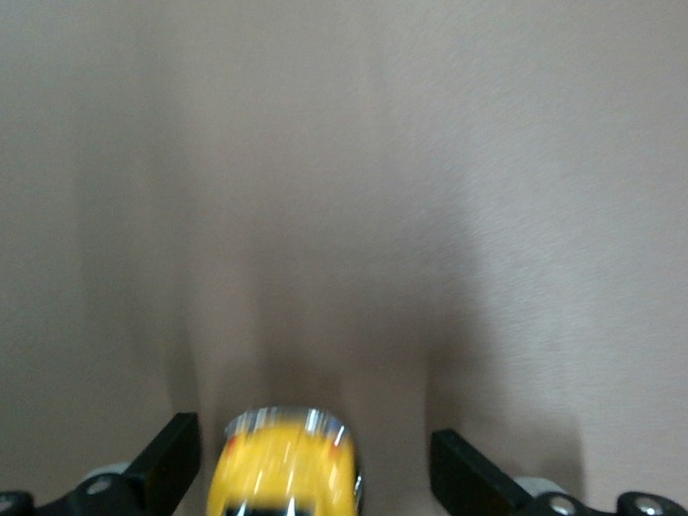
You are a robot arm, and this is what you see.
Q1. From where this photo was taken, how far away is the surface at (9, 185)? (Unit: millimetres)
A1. 163

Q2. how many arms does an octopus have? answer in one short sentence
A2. an octopus has eight arms.

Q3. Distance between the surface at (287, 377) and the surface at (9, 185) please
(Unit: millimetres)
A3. 134

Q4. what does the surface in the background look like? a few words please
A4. plain, pale greyish surface

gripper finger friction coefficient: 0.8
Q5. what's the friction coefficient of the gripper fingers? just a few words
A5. 0.8

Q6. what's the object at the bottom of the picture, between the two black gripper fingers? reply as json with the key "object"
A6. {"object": "toy car"}

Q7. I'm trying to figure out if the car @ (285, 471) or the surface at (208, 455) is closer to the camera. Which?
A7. car @ (285, 471)

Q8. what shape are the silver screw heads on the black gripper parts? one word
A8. round

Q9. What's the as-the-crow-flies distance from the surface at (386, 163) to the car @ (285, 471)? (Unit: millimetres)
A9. 99

